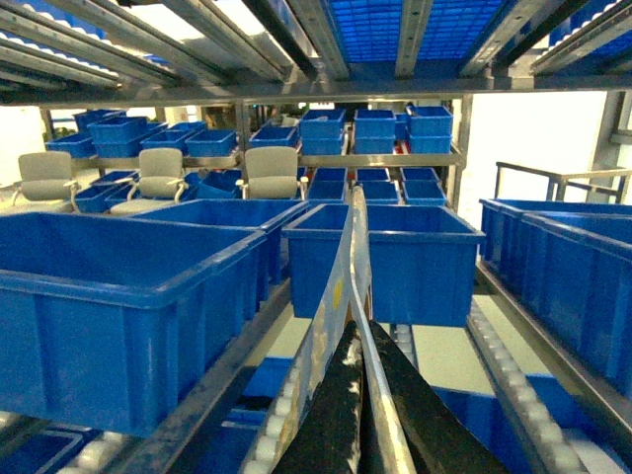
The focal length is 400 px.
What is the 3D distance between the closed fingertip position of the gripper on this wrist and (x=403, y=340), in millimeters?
620

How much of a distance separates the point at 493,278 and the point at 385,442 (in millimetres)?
899

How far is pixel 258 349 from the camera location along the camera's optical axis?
598 millimetres

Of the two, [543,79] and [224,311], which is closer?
[224,311]

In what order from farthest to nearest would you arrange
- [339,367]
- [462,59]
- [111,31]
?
[462,59] → [111,31] → [339,367]

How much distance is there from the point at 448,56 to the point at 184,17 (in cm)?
58.4

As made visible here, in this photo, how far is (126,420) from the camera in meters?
0.41

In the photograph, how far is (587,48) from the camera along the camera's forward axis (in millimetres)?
734

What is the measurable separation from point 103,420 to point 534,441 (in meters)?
0.46

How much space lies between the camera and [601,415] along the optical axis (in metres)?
0.45

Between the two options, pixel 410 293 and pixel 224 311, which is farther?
pixel 410 293

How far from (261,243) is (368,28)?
0.47 meters

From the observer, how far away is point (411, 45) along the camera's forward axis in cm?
72.4

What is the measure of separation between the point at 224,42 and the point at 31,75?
2.041 ft

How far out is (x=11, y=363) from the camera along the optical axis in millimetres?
417

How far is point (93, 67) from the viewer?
38.97 inches

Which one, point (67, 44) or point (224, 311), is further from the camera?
point (67, 44)

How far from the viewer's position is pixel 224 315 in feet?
1.84

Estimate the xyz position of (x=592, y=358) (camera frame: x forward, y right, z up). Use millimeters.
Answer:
(512, 343, -149)

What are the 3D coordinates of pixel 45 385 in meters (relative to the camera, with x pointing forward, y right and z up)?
(0.415, -0.294, -0.149)

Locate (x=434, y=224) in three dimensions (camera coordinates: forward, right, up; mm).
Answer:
(1004, 271, 49)

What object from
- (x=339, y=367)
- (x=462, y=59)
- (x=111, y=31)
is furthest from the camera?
(x=462, y=59)

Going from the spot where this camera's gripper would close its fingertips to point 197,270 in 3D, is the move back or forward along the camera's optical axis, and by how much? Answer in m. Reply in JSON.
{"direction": "forward", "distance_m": 0.348}

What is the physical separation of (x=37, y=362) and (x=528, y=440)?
0.53m

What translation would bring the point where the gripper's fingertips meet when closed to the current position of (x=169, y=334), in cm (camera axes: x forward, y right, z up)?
(31.4, -17.2, -7.1)

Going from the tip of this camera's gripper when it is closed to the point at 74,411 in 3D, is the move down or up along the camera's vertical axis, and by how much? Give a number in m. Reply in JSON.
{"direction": "down", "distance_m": 0.156}

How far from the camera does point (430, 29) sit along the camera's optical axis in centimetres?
73.0
